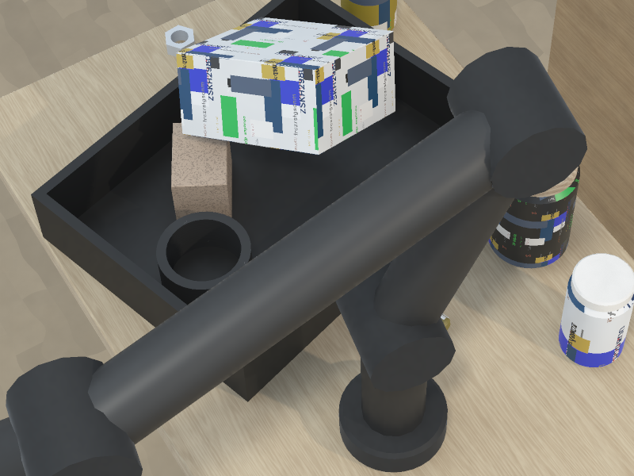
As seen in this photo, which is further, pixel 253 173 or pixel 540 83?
pixel 253 173

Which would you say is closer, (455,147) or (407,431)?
(455,147)

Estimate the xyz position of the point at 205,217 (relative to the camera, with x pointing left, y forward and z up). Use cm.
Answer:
(11.4, 163.5, 2.1)

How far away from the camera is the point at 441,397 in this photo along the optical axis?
5.000 feet

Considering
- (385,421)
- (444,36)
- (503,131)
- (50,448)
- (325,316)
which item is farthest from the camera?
(444,36)

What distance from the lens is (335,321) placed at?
5.309ft

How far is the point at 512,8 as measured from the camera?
307.0 cm

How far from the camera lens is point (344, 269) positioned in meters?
1.17

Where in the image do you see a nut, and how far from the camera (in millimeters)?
(178,36), 1839 millimeters

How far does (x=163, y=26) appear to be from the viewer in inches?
73.19

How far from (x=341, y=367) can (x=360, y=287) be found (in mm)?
221

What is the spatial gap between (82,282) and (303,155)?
27.8 cm

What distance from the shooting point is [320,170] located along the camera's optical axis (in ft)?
5.66

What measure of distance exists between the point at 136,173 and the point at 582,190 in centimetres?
98.0

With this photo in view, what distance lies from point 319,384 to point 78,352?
1.15m

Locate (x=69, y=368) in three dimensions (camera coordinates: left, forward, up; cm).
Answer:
(17.7, 114.2, -9.3)

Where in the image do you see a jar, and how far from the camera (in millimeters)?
[597,310], 1494 millimeters

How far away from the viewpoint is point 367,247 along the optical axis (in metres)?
1.17

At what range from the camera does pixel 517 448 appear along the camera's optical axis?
1.53 metres
